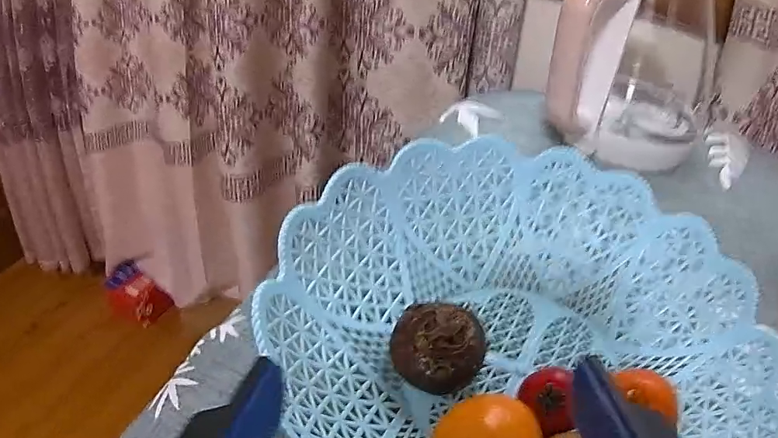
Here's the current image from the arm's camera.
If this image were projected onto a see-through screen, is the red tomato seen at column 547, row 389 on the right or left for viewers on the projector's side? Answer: right
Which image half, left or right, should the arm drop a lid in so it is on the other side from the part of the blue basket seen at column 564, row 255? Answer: left
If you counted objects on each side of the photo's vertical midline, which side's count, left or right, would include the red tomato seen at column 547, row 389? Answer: right
